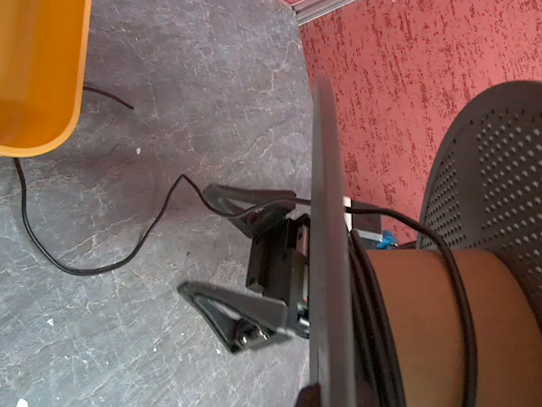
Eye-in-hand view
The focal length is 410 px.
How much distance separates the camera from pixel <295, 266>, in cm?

35.2

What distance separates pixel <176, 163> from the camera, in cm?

53.3

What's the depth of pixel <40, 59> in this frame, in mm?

395

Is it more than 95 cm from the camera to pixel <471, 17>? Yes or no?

No.

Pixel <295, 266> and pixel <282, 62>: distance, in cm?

52.1

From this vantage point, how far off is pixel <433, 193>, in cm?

18.4

